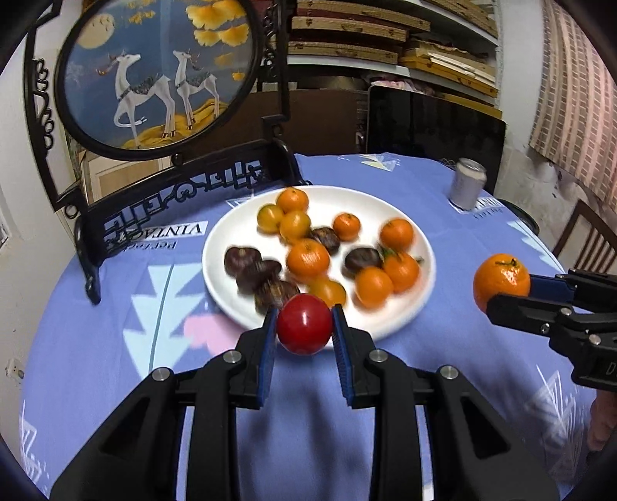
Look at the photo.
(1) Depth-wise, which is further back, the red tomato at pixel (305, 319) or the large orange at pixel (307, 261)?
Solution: large orange
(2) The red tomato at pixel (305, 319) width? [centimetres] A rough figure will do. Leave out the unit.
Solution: 3
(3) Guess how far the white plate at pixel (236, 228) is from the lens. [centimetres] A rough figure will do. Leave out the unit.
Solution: 30
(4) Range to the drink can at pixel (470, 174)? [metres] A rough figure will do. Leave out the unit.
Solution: 0.34
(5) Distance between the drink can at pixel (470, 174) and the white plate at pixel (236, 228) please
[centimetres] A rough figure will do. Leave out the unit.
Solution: 41
